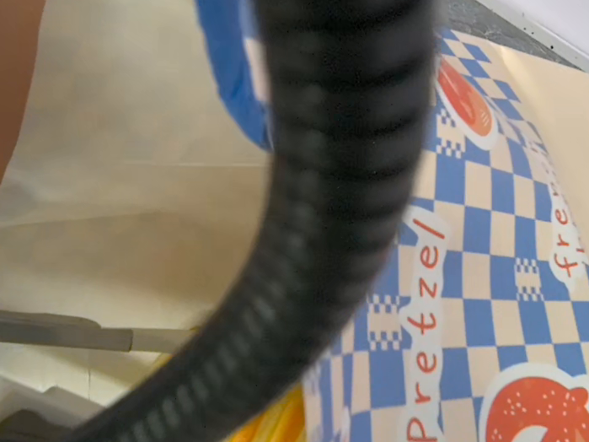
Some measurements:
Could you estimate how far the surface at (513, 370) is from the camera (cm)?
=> 16.8 centimetres
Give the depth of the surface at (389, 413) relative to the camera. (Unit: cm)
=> 13.6 centimetres
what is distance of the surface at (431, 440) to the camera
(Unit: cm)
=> 14.1 centimetres
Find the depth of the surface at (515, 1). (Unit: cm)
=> 52.3 centimetres
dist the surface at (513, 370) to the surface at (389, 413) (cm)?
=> 5.3 centimetres
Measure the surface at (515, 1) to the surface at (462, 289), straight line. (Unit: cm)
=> 44.4 centimetres
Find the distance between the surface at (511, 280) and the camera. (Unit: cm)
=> 18.2 centimetres
